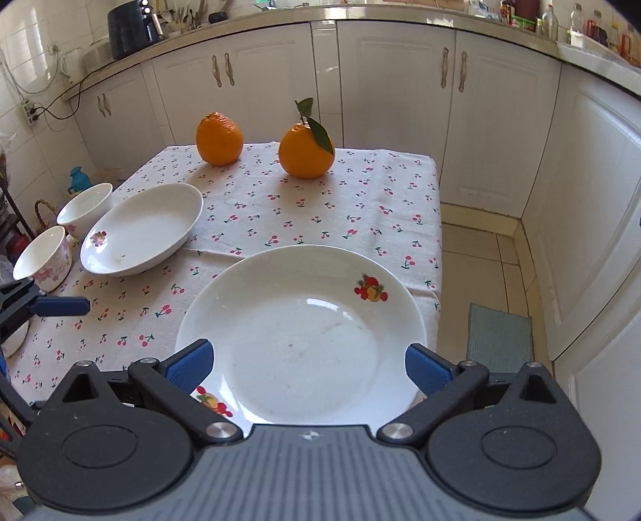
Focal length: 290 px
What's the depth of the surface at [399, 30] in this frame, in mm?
658 millimeters
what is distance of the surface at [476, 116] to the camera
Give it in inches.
30.7 inches
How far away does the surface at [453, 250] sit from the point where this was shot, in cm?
103.1 centimeters
